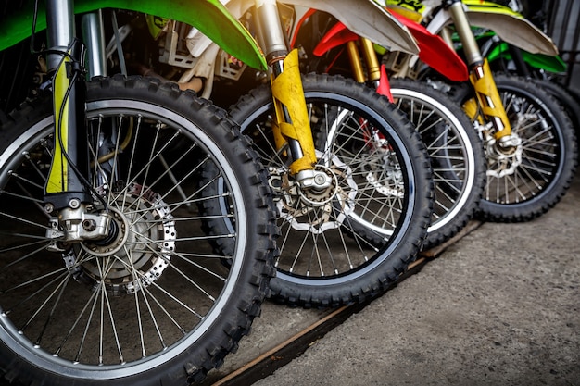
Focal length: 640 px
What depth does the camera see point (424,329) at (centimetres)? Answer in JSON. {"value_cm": 172.7}
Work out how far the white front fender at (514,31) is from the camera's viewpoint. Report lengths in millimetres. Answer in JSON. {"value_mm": 2522}
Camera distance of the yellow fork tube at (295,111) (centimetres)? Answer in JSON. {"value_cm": 173.9}
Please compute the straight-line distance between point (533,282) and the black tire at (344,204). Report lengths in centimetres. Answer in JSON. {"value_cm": 62.5}
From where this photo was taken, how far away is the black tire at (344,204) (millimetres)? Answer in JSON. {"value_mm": 2037}
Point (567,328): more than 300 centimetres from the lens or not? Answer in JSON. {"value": false}
